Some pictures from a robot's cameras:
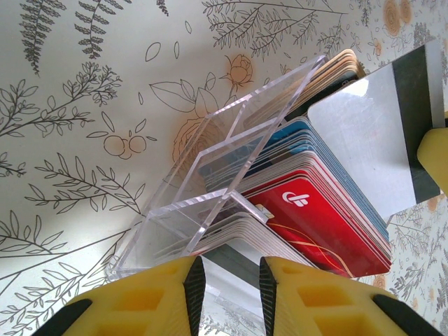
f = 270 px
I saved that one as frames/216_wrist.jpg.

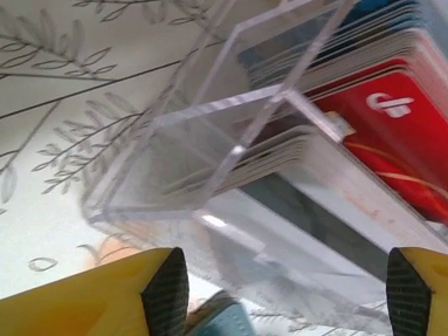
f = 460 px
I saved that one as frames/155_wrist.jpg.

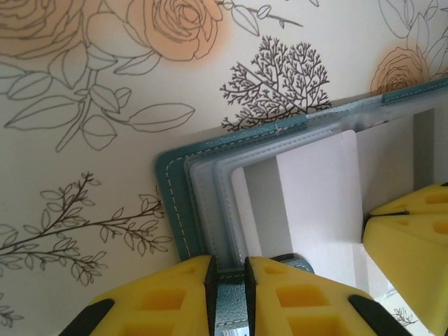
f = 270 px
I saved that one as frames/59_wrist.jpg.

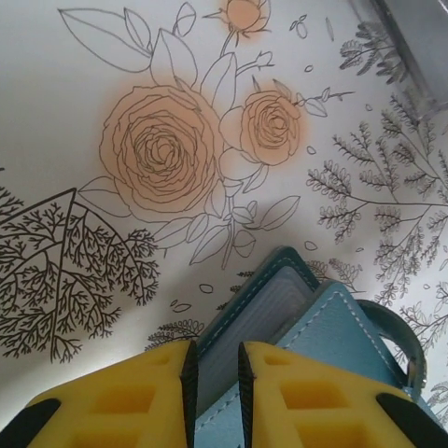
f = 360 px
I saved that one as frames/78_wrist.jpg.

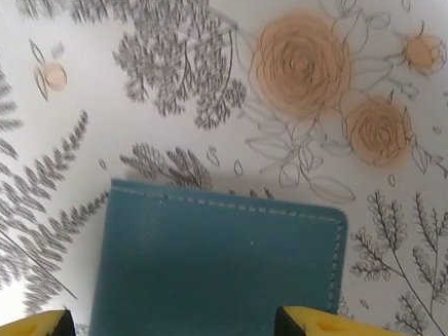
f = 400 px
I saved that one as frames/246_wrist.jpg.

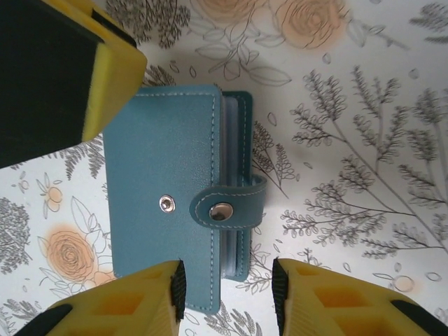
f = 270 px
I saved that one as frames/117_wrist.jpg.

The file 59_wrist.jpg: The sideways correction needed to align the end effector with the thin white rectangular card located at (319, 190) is 0.034 m right.
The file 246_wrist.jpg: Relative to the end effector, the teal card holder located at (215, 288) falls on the right.
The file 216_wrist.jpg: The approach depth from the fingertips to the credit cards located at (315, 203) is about 0.019 m.
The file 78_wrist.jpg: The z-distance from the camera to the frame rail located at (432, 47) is 0.145 m.
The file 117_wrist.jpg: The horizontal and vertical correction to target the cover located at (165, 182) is 0.029 m left and 0.013 m up.
